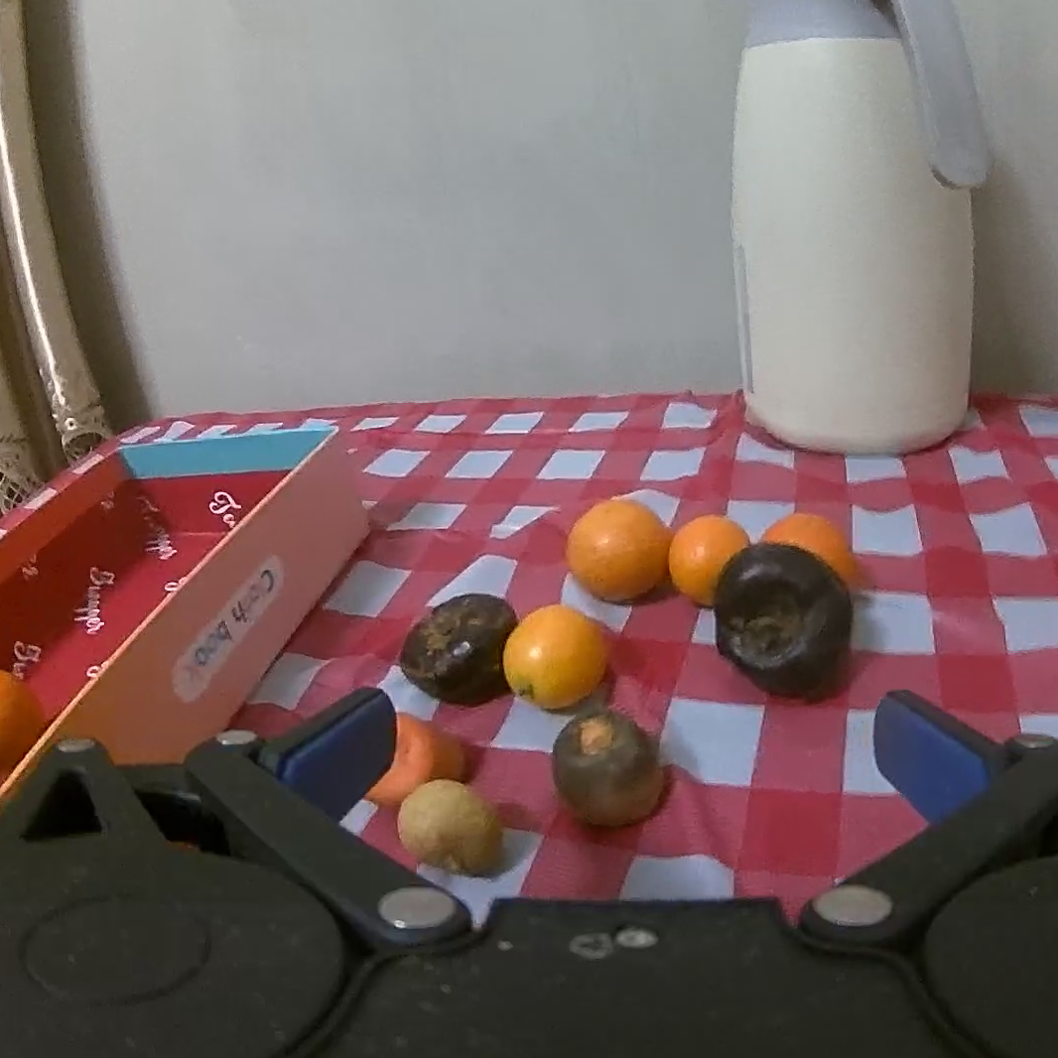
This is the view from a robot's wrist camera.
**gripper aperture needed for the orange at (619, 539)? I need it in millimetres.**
37 mm

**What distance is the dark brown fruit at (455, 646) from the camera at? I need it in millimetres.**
229 mm

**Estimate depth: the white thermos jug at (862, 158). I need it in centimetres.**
29.1 cm

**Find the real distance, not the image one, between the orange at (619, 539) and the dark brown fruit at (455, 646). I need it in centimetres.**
7.3 cm

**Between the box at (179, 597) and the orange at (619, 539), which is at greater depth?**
The orange

